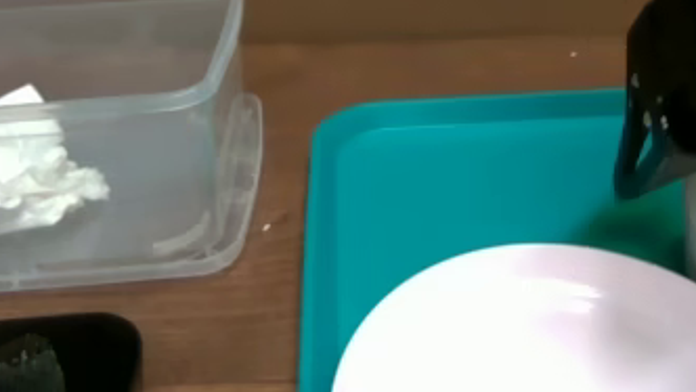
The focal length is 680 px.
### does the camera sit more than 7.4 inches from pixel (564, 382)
yes

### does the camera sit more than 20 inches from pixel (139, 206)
no

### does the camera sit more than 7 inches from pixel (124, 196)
yes

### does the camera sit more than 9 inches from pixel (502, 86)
yes

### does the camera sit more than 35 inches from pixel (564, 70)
no

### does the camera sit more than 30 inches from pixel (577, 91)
no

